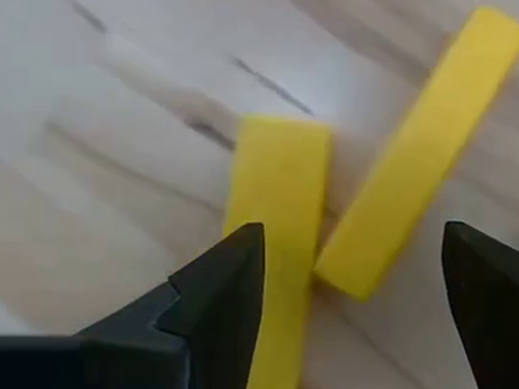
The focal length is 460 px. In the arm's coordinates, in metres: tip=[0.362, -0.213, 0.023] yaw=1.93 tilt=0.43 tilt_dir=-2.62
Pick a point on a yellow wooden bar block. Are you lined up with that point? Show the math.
Yellow wooden bar block: pixel (280, 163)
Going straight down, the gripper lands at: (352, 243)
Offset right in the picture ~ -0.018 m
Offset up in the picture ~ 0.020 m
Picture right, in the arm's axes = (cos(yaw), sin(yaw)) = (cos(1.93), sin(1.93)) = (-0.352, 0.936)
Picture up, in the arm's axes = (-sin(yaw), cos(yaw)) = (-0.936, -0.352)
Move = offset right * picture right + offset up * picture up = -0.018 * (-0.352, 0.936) + 0.020 * (-0.936, -0.352) = (-0.012, -0.024) m
Target = tip + move = (0.362, -0.213) + (-0.012, -0.024) = (0.350, -0.237) m
Distance to move = sqrt((-0.012)**2 + (-0.024)**2) = 0.027 m
Lined up (within 0.02 m)? 0.027 >= 0.02, so no
